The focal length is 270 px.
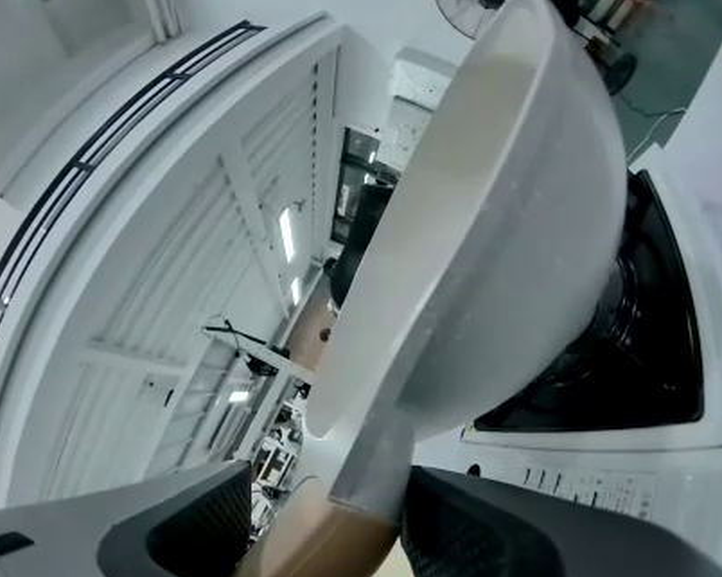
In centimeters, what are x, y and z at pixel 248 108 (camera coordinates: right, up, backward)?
(-82.7, 143.6, -188.1)

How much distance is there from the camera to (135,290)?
1.754 m

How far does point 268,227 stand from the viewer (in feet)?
11.699

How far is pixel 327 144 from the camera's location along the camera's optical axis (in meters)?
3.970

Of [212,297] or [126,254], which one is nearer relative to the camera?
[126,254]

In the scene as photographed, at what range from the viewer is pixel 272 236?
376.3 centimetres

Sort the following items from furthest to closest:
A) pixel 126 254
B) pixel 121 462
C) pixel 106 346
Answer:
1. pixel 121 462
2. pixel 106 346
3. pixel 126 254

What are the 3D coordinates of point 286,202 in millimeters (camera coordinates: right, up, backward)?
(-1095, 1321, -3989)

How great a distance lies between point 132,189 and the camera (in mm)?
1320

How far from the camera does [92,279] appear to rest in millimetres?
1111

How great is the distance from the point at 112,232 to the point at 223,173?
1349 mm

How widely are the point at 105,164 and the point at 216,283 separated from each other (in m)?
1.943

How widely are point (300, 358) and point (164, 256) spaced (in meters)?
3.089

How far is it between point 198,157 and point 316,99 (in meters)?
2.437

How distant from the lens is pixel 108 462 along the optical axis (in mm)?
1757

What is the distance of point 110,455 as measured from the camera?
1.780 metres

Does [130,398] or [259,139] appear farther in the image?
[259,139]

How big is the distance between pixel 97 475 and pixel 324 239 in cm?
499.3

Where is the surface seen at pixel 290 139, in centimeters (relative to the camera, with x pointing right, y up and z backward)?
(-85.8, 193.0, -327.4)

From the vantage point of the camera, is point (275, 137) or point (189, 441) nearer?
point (189, 441)

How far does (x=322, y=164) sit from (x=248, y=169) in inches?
83.78

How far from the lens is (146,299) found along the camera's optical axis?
75.47 inches

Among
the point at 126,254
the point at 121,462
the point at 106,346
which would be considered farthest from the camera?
the point at 121,462
